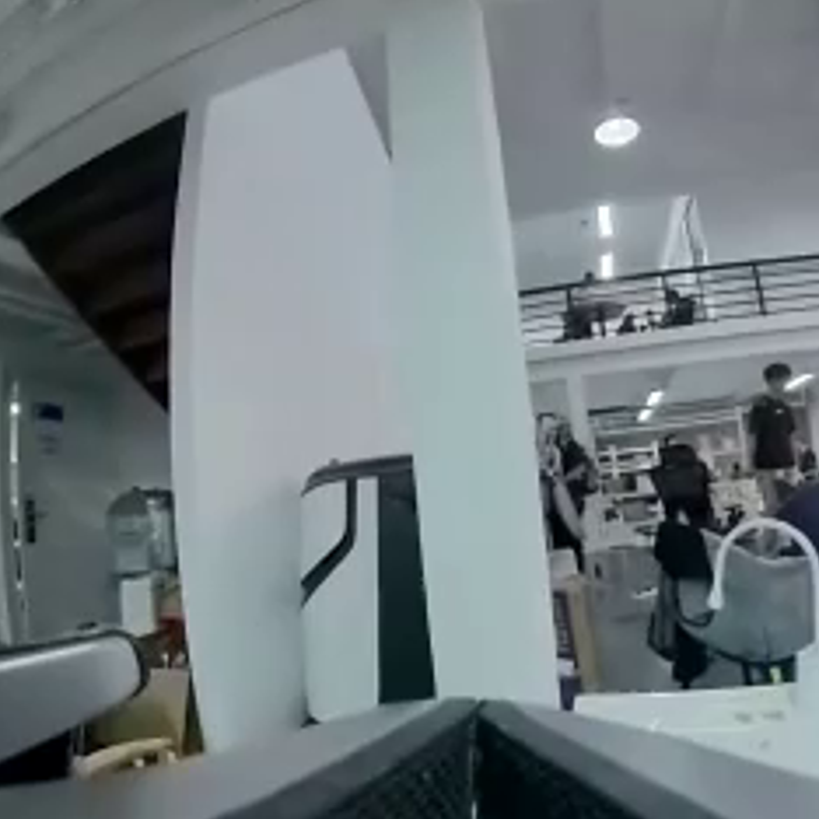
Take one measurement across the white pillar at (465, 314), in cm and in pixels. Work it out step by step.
True span ≈ 24.5 cm
Endpoints: (395, 323), (517, 308)
Span in the image = sqrt((517 - 395)^2 + (323 - 308)^2) = 123 px
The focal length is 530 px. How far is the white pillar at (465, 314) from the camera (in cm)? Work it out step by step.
Distance from the camera = focal length * true span / span in the image = 530 * 24.5 / 123 = 105.6 cm
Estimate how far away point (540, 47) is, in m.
4.854
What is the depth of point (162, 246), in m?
2.240
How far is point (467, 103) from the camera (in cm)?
104.6
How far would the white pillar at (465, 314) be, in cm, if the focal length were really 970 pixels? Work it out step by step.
Distance from the camera = focal length * true span / span in the image = 970 * 24.5 / 123 = 193.2 cm
